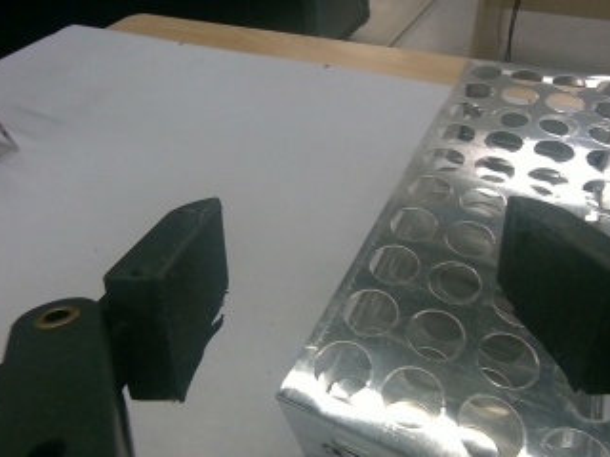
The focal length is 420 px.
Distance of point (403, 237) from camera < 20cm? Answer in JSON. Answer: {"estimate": true}
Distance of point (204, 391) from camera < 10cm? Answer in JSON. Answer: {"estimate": false}
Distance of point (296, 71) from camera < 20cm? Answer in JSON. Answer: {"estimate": false}
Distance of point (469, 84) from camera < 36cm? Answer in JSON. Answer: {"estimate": true}
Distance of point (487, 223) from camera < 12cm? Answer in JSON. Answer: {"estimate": false}
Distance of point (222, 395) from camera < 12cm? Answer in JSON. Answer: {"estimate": false}
